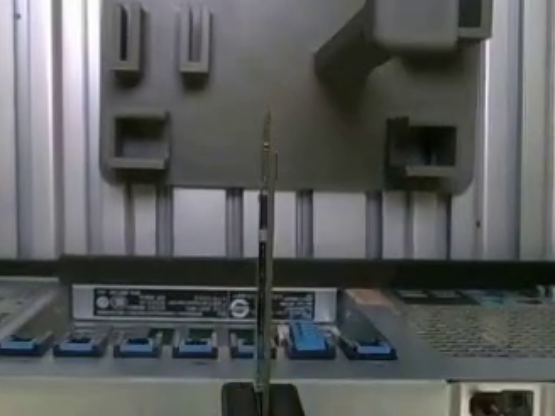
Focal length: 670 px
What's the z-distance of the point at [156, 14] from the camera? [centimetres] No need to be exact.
Looks like 36 centimetres.

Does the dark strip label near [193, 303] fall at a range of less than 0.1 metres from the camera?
Nope

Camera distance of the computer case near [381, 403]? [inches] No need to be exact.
The computer case near [381, 403] sits about 8 inches away.

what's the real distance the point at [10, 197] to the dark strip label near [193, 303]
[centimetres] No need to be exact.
Somewhere around 12 centimetres.

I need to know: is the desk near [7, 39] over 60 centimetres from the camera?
Nope

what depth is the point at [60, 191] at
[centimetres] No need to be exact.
Roughly 36 centimetres.

